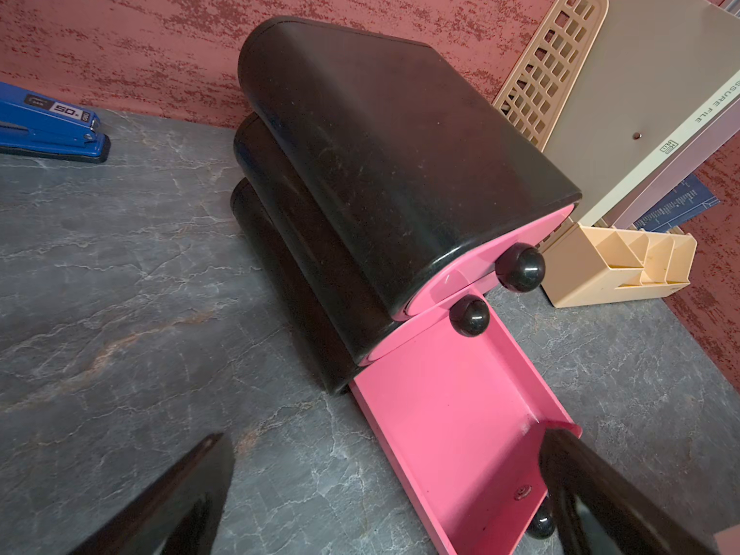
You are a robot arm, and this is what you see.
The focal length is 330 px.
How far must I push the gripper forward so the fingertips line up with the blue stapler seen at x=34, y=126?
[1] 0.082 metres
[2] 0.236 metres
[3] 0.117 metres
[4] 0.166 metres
[2] 0.236 metres

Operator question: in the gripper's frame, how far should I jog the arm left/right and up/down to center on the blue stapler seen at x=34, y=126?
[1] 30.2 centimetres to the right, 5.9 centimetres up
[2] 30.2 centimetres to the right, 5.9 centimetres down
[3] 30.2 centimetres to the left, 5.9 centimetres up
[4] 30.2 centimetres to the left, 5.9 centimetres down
[3] 30.2 centimetres to the left, 5.9 centimetres up

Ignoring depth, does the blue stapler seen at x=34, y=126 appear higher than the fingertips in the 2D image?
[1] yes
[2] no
[1] yes

